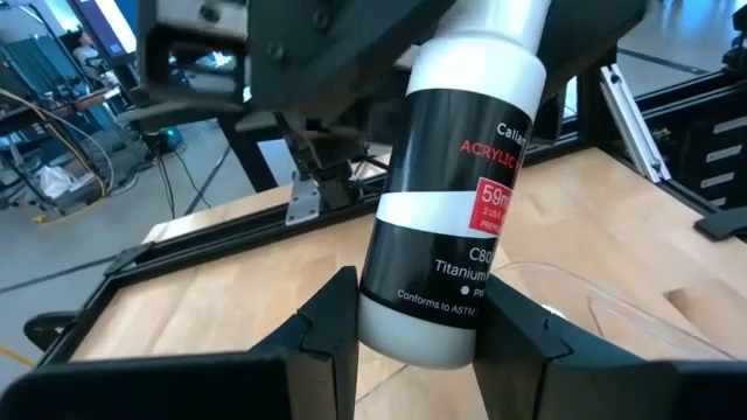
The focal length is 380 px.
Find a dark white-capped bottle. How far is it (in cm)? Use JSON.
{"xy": [479, 76], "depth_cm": 8.0}
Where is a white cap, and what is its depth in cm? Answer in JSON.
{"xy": [509, 19], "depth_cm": 8.1}
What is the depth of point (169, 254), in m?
0.570
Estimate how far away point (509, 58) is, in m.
0.080
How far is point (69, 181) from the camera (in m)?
3.819
